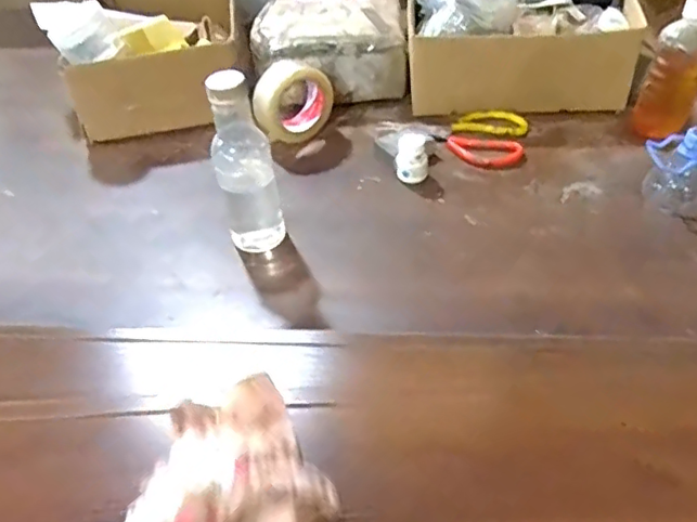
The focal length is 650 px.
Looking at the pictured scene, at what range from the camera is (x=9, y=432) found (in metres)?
0.515

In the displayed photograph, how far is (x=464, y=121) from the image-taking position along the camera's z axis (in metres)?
0.892

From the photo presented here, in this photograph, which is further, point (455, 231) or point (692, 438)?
point (455, 231)

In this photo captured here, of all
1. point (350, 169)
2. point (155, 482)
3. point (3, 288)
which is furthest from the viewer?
point (350, 169)

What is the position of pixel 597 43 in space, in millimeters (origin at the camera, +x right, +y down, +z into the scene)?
(324, -282, 842)

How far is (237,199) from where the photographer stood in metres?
0.714

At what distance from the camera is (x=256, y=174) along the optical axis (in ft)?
2.299

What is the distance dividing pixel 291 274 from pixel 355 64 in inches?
14.25

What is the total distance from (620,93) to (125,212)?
2.236 ft

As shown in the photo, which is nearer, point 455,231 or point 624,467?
point 624,467

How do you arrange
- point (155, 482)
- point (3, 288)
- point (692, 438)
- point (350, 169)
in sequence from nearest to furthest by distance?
1. point (155, 482)
2. point (692, 438)
3. point (3, 288)
4. point (350, 169)

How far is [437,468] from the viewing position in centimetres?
46.9

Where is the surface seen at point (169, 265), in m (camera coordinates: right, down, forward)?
(-0.211, 0.006, 0.766)

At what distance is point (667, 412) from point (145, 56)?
2.583 ft

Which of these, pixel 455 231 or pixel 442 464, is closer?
pixel 442 464

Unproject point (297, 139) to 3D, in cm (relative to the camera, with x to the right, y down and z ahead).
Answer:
(-7.1, -17.0, 90.3)

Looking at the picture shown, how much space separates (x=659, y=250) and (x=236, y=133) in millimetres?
471

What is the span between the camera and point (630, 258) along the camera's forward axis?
0.698 m

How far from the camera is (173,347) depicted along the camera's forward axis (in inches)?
23.18

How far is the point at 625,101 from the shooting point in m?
0.893

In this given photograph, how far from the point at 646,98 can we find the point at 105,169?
0.736 m

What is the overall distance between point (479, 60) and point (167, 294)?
1.669 ft

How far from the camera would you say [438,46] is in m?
0.863
